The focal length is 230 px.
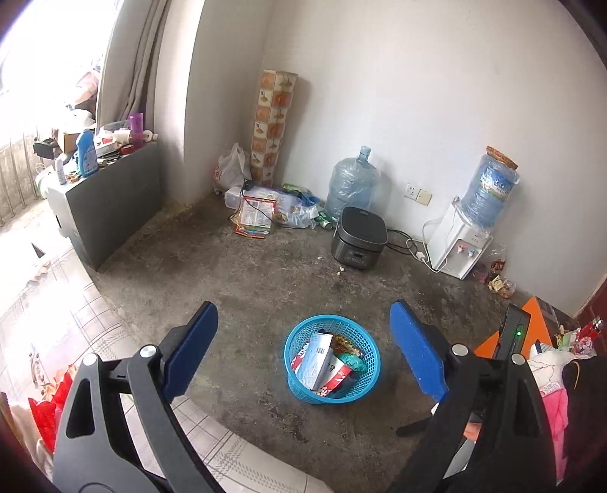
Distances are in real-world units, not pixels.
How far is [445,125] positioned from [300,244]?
1096 millimetres

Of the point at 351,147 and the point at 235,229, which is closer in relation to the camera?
the point at 235,229

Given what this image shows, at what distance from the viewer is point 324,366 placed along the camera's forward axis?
56.3 cm

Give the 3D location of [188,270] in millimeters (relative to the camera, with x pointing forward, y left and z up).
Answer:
(899, 498, -131)

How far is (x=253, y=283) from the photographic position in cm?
93.3

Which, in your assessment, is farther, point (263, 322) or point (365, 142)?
point (365, 142)

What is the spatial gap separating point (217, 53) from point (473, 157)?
156.2 centimetres

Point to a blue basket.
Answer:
(292,357)

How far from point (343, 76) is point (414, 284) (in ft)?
4.12

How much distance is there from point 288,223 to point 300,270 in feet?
1.09

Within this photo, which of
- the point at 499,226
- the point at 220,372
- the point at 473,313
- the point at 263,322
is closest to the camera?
the point at 220,372

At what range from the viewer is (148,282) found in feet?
2.62

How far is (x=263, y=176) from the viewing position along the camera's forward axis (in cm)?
145.7

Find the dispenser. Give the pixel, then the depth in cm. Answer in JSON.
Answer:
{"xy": [459, 247], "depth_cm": 115.7}

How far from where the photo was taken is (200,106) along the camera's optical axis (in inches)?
38.17

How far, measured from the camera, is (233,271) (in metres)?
0.96

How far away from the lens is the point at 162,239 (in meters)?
1.00

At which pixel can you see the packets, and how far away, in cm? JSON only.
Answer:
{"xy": [254, 220], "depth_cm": 120.1}

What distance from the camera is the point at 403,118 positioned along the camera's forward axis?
113.8cm

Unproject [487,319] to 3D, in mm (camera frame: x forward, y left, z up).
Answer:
(1020, -1093, -478)
